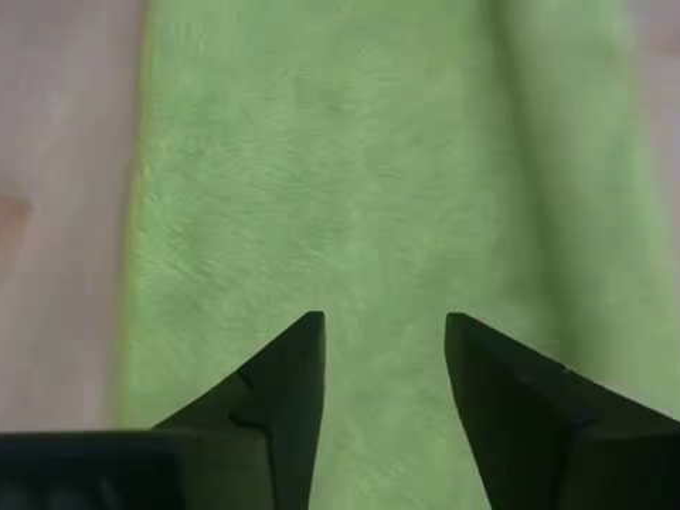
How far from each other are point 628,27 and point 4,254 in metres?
0.27

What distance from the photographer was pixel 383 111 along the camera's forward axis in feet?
0.61

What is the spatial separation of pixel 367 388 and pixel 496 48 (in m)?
0.15

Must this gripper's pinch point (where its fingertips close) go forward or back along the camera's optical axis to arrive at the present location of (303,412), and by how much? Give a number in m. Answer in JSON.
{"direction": "back", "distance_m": 0.034}

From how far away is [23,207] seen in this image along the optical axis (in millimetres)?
175

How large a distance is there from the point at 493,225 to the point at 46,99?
0.604 feet

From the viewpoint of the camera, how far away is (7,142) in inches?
7.11

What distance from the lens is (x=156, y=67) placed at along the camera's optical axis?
0.622 ft

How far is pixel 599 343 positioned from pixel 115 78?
0.22m

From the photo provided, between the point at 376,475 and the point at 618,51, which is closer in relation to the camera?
the point at 376,475

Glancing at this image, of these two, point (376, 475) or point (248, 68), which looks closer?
point (376, 475)

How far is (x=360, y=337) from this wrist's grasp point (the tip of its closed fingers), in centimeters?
5.9

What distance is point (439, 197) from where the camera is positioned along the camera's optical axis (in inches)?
7.05

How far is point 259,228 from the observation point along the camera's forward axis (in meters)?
0.17

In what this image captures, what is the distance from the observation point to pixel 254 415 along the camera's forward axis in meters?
0.06

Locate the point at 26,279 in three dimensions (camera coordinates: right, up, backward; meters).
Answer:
(-0.113, -0.009, -0.168)

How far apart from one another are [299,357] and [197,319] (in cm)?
9.8

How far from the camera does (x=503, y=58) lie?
0.19 m

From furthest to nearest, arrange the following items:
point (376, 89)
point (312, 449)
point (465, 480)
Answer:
1. point (376, 89)
2. point (465, 480)
3. point (312, 449)

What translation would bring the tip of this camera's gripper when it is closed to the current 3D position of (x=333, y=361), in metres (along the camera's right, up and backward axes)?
(-0.017, -0.019, -0.055)

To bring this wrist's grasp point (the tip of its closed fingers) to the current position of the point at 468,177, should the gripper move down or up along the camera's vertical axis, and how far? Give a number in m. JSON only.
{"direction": "up", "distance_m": 0.050}

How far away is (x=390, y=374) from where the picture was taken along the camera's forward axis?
6.43 inches

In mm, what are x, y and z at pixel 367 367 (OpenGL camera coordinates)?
(10, -40, -164)

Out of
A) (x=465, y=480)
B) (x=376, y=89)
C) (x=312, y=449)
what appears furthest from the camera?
(x=376, y=89)

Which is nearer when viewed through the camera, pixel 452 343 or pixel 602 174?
pixel 452 343

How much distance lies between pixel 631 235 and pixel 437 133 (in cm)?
8.7

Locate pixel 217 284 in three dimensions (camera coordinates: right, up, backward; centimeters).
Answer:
(-4.5, -1.1, -16.9)
